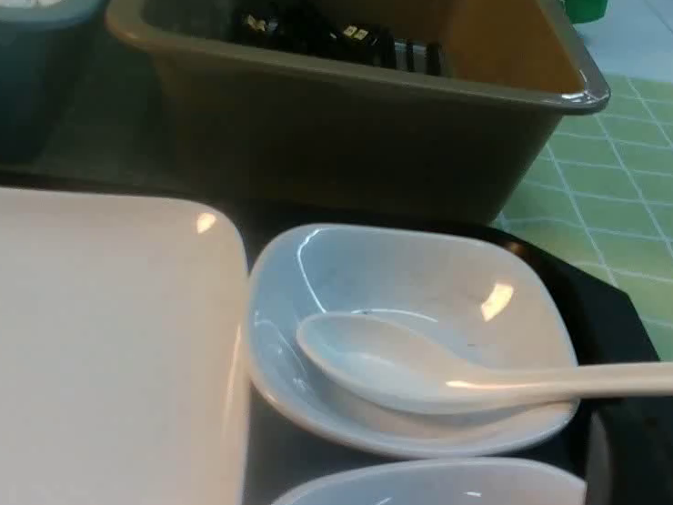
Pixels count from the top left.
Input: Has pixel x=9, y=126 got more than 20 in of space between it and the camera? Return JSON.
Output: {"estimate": false}
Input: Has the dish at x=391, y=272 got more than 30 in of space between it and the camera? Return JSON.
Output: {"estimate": false}
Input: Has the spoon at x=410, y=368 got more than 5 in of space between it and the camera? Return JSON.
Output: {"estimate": true}
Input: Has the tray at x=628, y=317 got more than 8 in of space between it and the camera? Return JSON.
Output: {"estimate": true}
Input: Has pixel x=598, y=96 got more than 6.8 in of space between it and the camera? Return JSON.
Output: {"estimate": true}
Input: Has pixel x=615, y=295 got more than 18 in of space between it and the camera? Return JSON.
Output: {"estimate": false}
